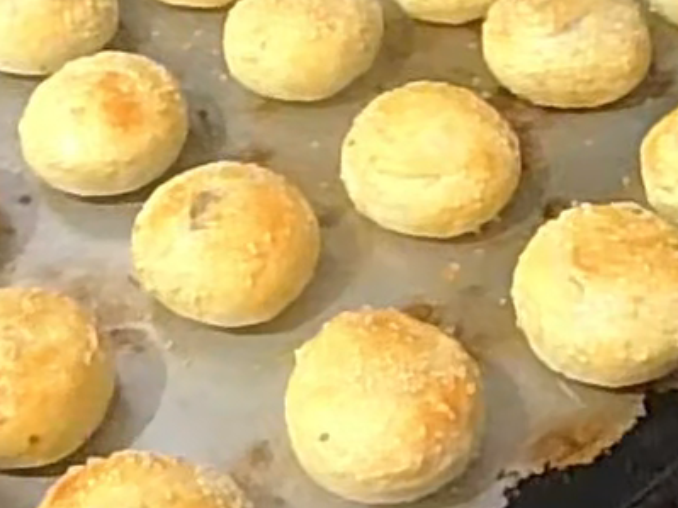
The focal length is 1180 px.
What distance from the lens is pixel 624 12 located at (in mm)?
448

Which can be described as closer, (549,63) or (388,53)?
(549,63)

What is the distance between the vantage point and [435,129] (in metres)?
0.410

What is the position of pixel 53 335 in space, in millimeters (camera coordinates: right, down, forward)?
(-85, 24, 358)

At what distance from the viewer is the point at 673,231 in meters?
0.371

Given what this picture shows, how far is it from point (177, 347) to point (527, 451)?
0.121 metres

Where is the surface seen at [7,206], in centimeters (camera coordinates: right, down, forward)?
(-12.1, -1.8, 44.2)

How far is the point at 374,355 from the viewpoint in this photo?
34.4 cm

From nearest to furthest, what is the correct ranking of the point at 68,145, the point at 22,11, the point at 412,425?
the point at 412,425 < the point at 68,145 < the point at 22,11

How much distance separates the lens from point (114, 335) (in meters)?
0.399

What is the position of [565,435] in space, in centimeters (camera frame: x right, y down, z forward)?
(6.9, 5.5, 35.6)

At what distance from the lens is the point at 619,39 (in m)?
0.443

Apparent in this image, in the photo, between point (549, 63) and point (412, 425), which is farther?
point (549, 63)

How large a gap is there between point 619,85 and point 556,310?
123 mm

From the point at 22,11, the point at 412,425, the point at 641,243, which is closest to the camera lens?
the point at 412,425

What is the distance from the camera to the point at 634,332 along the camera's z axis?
13.85 inches

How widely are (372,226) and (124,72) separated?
0.360 feet

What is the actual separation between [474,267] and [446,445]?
0.091 meters

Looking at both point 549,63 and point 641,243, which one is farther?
point 549,63

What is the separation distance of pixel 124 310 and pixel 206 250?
1.75 inches

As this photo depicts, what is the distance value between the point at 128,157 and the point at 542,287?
0.514 feet

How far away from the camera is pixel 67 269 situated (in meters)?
0.424

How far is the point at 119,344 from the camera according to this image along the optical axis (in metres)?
0.397
